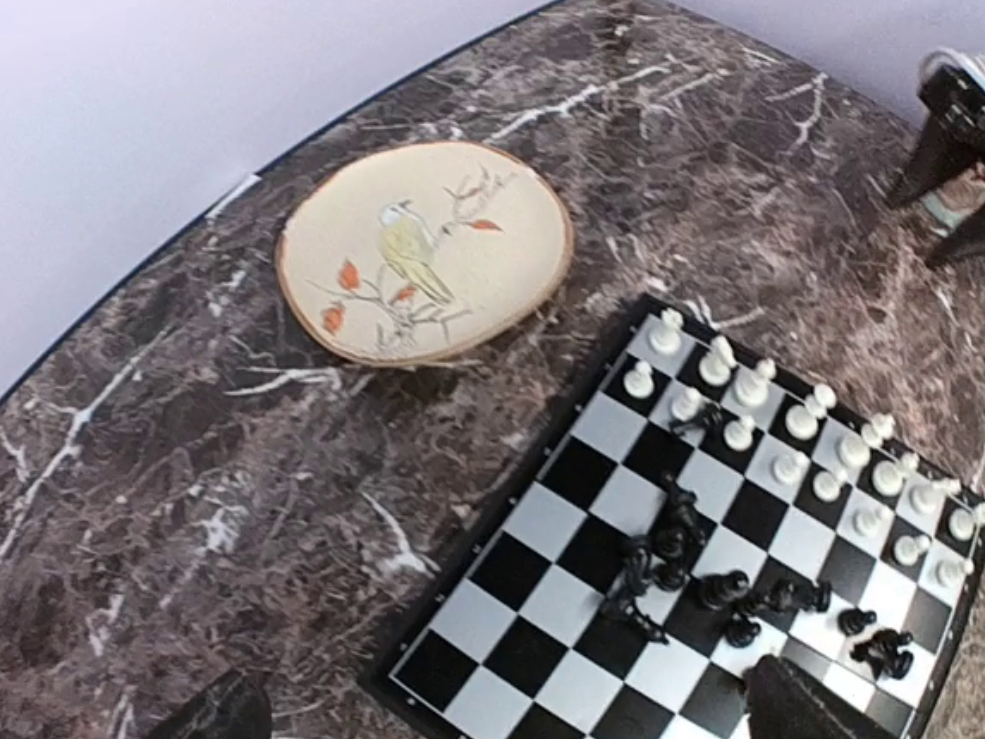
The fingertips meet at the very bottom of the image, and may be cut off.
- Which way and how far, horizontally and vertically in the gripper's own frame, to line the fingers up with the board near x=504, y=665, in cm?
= 0.1 right, 14.2 down
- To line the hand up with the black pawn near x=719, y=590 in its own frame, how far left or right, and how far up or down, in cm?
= 10.6 right, 10.9 down
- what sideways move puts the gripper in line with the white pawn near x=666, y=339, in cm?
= 9.6 right
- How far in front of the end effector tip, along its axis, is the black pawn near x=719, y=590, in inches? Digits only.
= 5.6
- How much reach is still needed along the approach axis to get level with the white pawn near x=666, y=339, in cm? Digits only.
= 26.0
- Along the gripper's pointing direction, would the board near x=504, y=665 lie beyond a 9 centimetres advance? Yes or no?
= Yes
